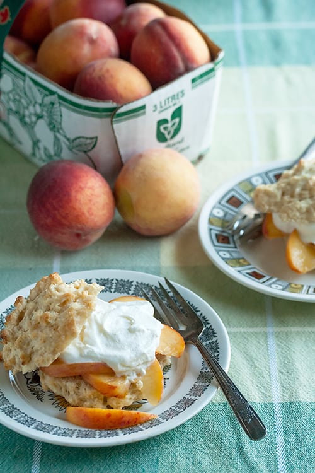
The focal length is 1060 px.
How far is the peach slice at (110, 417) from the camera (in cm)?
67.0
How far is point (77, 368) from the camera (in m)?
0.68
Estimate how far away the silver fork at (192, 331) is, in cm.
72.3
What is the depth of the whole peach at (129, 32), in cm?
94.0
